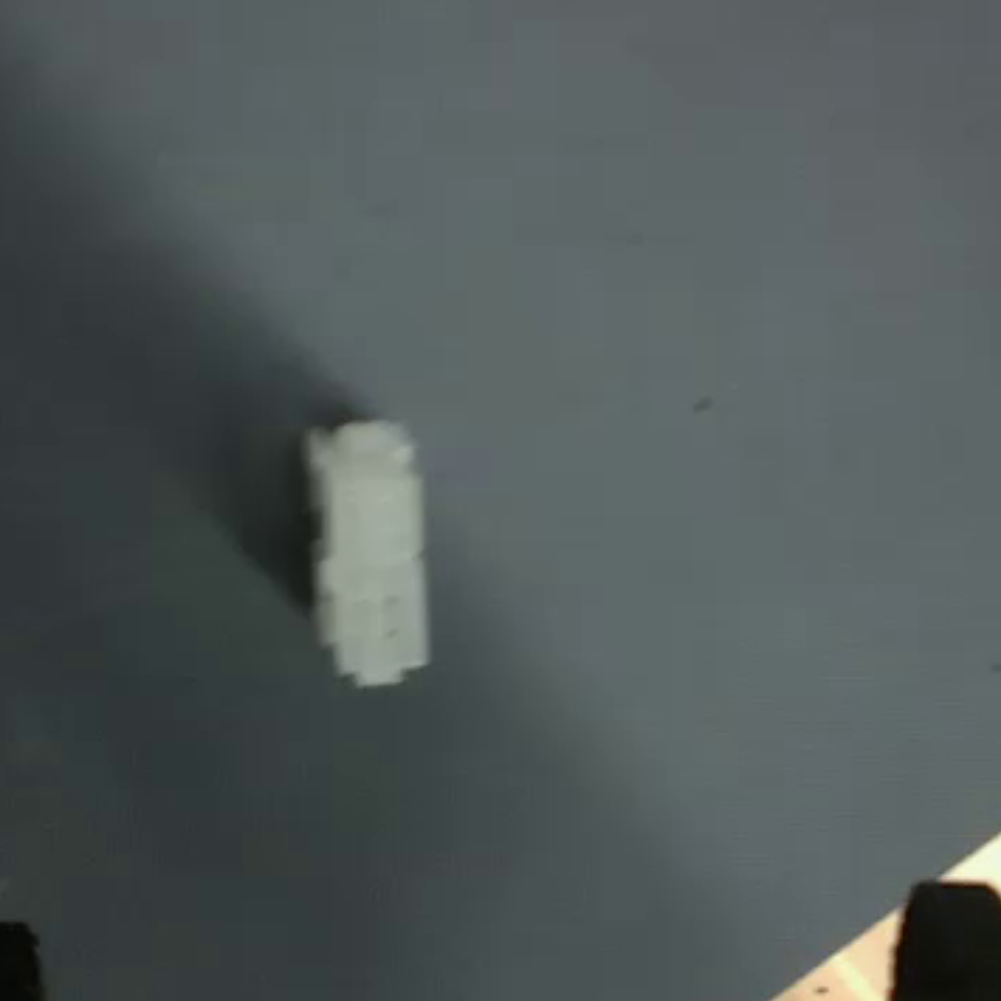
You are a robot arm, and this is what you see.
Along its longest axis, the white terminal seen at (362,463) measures 0.03 m.
